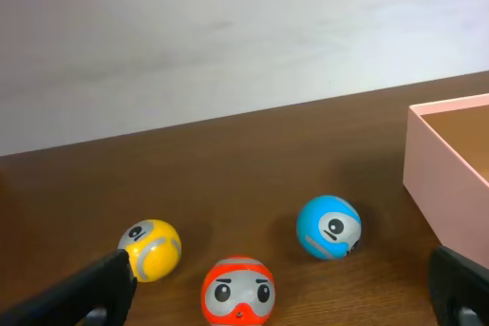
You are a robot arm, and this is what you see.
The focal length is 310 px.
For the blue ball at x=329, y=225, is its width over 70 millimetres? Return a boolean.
False

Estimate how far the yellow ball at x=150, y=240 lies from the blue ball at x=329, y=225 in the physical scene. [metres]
0.16

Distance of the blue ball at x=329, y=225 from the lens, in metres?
0.26

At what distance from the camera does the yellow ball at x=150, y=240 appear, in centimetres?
28

